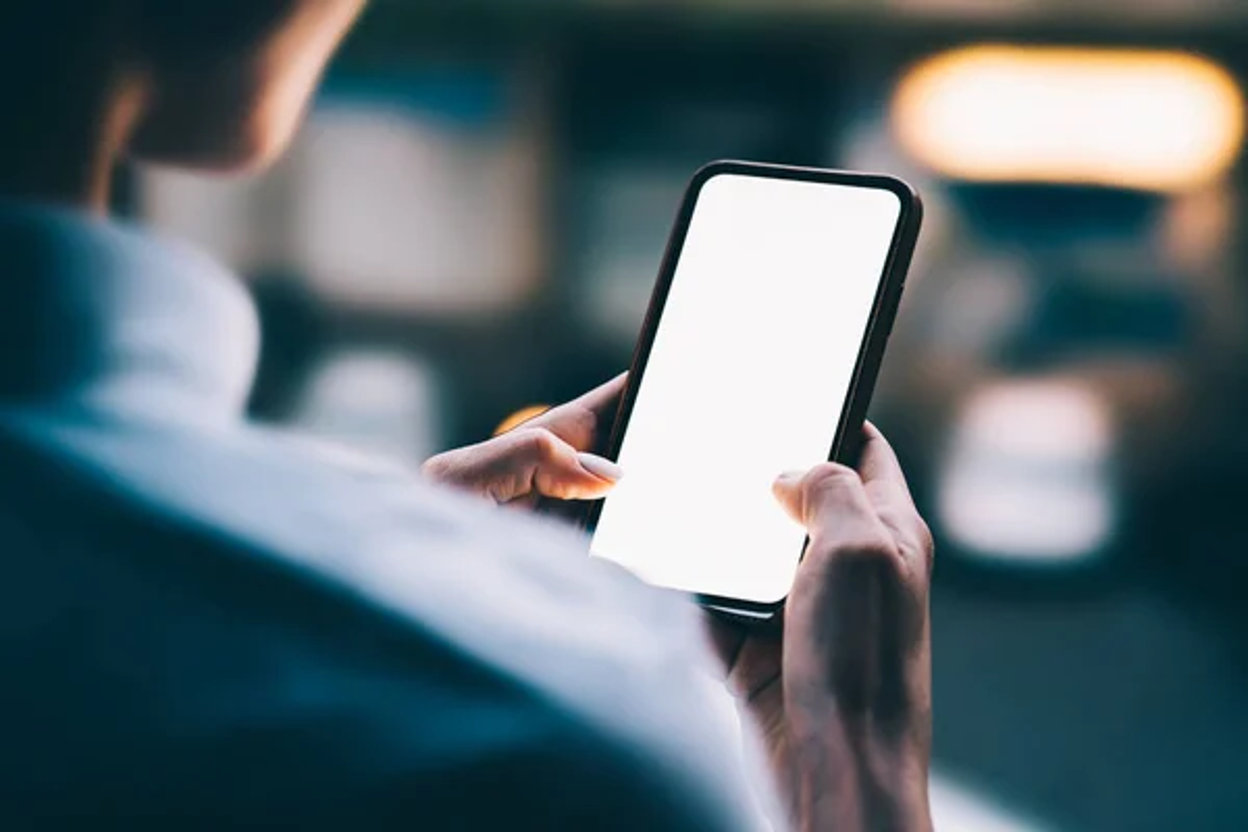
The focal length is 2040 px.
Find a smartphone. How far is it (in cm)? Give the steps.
Pixel: (751, 375)
Opposite edges: (668, 587), (826, 171)
Size in pixels = √((826 - 668)² + (587 - 171)²) = 445 px
Real size ≈ 13.8 cm
Distance = focal length × real size / size in pixels = 2040 × 13.8 / 445 = 63.3 cm
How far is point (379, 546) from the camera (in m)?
0.368
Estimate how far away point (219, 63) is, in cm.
38.9
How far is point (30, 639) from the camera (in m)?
0.366
